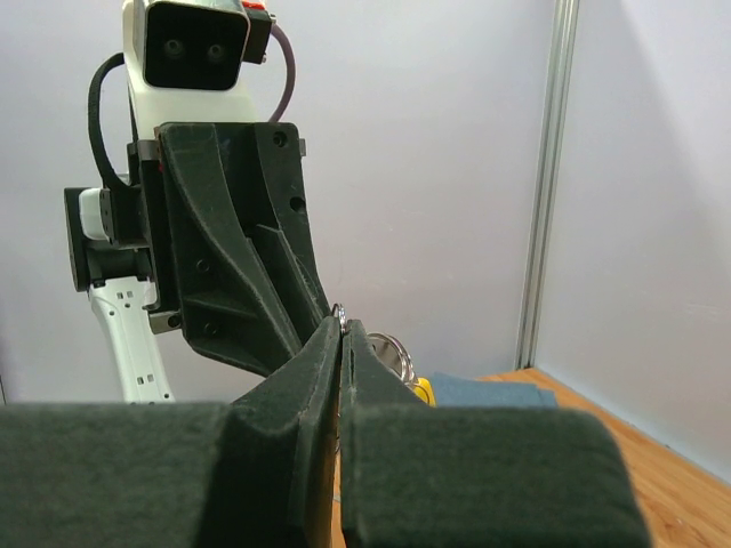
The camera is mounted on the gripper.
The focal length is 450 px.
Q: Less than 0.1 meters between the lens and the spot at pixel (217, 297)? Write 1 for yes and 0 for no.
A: 0
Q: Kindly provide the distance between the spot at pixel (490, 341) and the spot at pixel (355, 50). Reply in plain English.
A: Taking depth into account, the spot at pixel (490, 341) and the spot at pixel (355, 50) are 673 millimeters apart.
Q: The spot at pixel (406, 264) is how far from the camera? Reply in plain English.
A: The distance between the lens and the spot at pixel (406, 264) is 894 millimeters.
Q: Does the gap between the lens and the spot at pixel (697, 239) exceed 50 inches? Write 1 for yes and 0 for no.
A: 0
